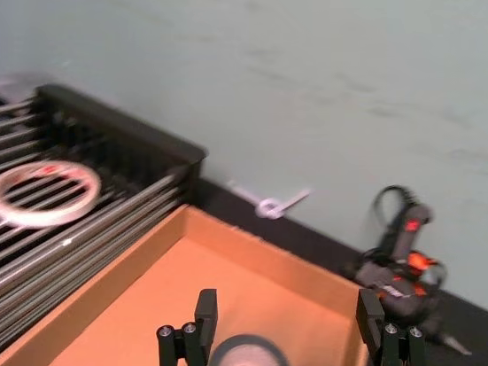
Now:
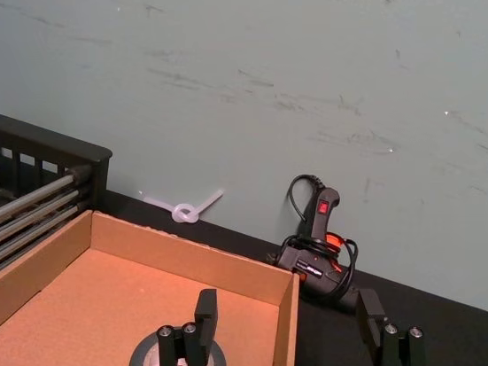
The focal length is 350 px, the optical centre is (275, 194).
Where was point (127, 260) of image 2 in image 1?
[214, 252]
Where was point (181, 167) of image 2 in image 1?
[270, 164]
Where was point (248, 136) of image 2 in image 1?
[340, 140]
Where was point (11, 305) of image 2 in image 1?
[119, 287]
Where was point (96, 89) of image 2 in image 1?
[198, 83]
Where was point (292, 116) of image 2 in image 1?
[389, 124]
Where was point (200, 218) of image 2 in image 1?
[284, 214]
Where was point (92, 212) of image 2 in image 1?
[187, 207]
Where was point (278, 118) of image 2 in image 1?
[373, 125]
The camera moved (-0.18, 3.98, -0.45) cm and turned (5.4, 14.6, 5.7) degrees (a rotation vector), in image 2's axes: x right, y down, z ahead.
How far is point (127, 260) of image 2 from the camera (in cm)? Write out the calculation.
Same point in image 1: (214, 252)
Lens distortion: small
Corrected for the turn = (214, 252) rotated by (-5.4, -14.6, -5.7) degrees = (122, 304)
Shift in y = 304 − 260 = 44 px
Pixels from centre = 304 − 194 = 110 px
Depth = (focal length × move down − pixels from centre × move ahead) / shift = (350 × 3.98 − 110 × (-0.45)) / 44 = (1393 − (-49.5)) / 44 = 1442.5 / 44 = 32.8 cm
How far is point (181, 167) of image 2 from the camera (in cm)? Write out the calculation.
Same point in image 1: (270, 164)
Lens distortion: small
Corrected for the turn = (270, 164) rotated by (-5.4, -14.6, -5.7) degrees = (177, 202)
Shift in y = 202 − 167 = 35 px
Pixels from centre = 202 − 194 = 8 px
Depth = (focal length × move down − pixels from centre × move ahead) / shift = (350 × 3.98 − 8 × (-0.45)) / 35 = (1393 − (-3.6)) / 35 = 1396.6 / 35 = 39.9 cm
